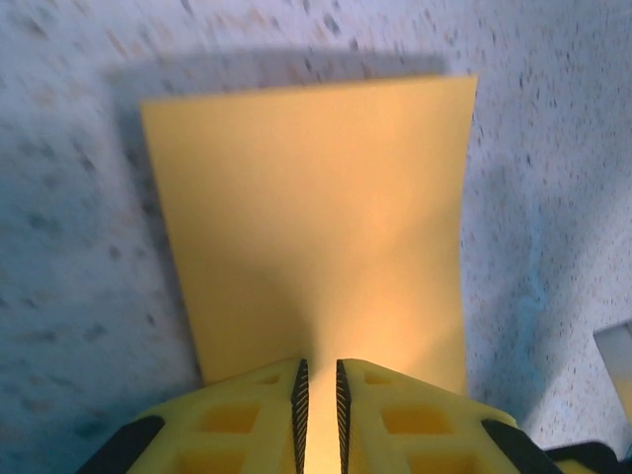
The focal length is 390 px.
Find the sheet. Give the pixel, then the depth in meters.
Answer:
[316, 227], 0.090 meters

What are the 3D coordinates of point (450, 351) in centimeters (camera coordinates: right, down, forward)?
(4.8, 4.1, 13.6)

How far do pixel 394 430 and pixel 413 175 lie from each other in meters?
0.07

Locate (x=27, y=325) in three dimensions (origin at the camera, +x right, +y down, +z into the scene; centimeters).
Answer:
(-4.6, 1.4, 6.1)

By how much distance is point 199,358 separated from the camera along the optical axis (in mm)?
79

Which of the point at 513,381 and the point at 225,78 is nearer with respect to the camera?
the point at 225,78

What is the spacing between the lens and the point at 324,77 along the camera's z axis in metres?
0.09

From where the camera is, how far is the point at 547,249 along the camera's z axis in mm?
183

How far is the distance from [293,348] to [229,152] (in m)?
0.05

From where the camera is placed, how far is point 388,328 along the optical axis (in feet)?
0.37

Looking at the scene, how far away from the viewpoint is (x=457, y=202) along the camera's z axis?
0.424 feet

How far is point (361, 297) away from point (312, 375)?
0.079 ft

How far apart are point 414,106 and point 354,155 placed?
2.8 cm

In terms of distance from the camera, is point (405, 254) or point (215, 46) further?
point (405, 254)

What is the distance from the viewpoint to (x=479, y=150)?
5.39 inches

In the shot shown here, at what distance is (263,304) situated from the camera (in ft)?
0.28

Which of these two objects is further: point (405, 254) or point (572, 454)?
point (572, 454)

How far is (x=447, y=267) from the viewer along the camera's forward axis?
0.13 m
